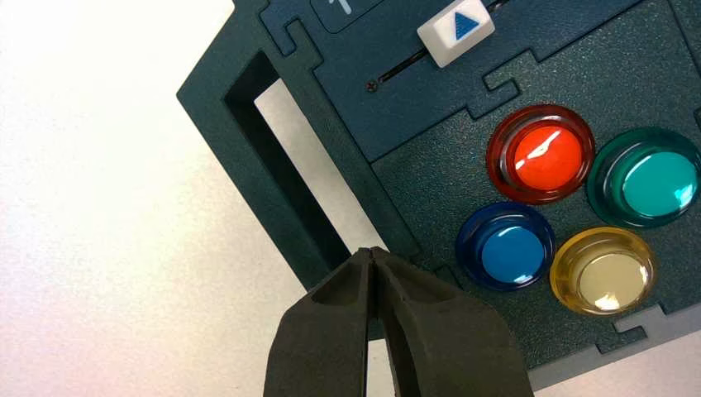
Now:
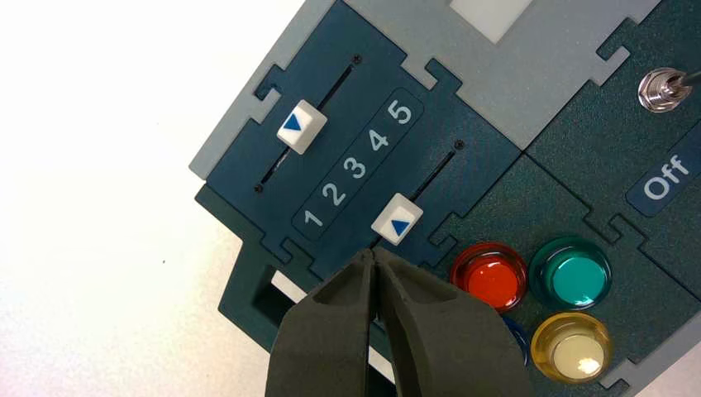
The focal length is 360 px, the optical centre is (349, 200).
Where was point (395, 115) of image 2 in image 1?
out of view
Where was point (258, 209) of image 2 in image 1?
out of view
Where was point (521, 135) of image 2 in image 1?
out of view
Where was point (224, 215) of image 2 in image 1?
out of view
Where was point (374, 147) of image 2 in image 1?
out of view
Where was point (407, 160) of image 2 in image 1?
out of view
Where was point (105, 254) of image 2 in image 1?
[90, 87]
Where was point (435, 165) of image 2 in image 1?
out of view
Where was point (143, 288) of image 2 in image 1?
[143, 142]
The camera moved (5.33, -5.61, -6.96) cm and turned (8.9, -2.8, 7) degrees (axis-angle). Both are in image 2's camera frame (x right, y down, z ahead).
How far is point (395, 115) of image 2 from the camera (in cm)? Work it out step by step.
Same point in image 1: out of view, so can't triangulate
Depth by eye ≈ 15.4 cm
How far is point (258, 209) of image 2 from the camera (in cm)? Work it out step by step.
Same point in image 1: out of view, so can't triangulate
Depth by eye ≈ 16.7 cm
